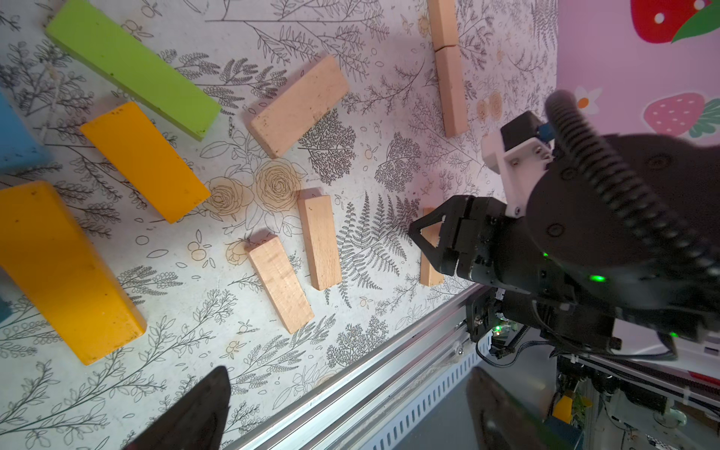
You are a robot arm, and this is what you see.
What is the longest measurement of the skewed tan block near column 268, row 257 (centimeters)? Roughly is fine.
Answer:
7 cm
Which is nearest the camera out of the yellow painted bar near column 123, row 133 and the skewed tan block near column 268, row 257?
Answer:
the yellow painted bar
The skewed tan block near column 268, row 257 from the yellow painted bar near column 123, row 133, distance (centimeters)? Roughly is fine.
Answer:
11 cm
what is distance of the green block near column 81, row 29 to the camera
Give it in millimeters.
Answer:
127 mm
